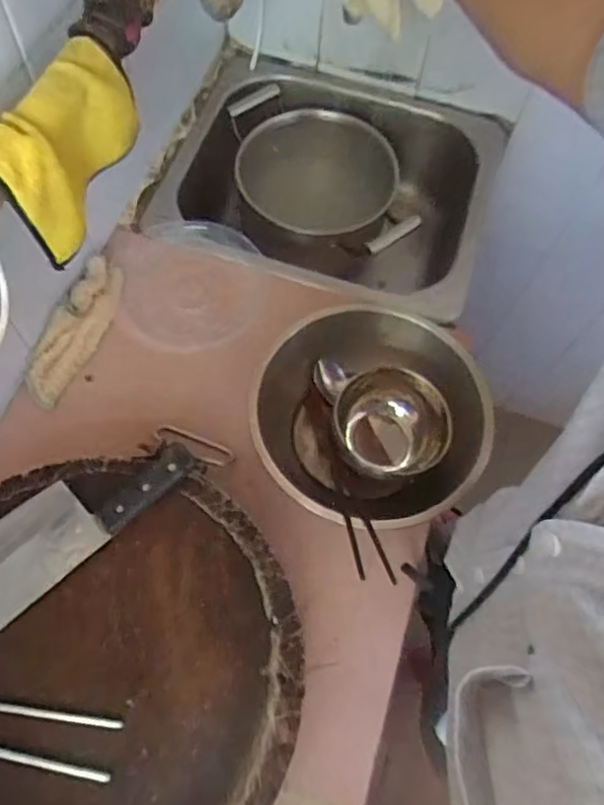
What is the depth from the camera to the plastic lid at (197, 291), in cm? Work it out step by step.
Edge pixels: (123, 286), (265, 286)
Real size parallel to the image plane: about 16.5 cm
Size in the image = 265 - 123 = 142 px
Focal length: about 620 px
Distance = focal length * real size / size in the image = 620 * 16.5 / 142 = 72.0 cm
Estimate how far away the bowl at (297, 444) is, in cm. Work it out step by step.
Edge pixels: (250, 418), (494, 418)
Real size parallel to the image plane: about 24.6 cm
Size in the image = 494 - 250 = 244 px
Distance = focal length * real size / size in the image = 620 * 24.6 / 244 = 62.5 cm
